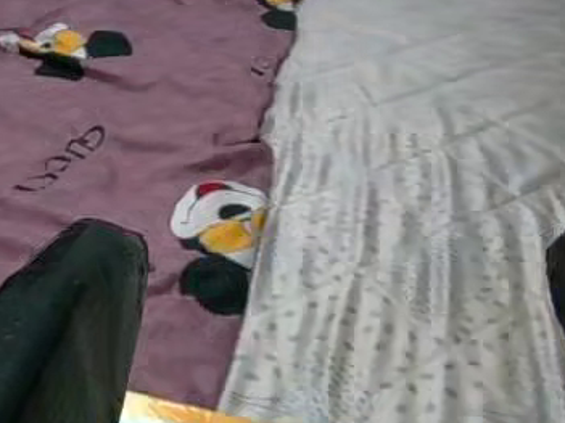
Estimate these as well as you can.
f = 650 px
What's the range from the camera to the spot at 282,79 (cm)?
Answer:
71.5
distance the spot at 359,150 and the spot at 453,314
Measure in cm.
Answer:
20.9
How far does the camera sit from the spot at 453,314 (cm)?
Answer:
46.2
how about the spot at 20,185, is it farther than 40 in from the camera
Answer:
no
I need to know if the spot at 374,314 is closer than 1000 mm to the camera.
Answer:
yes
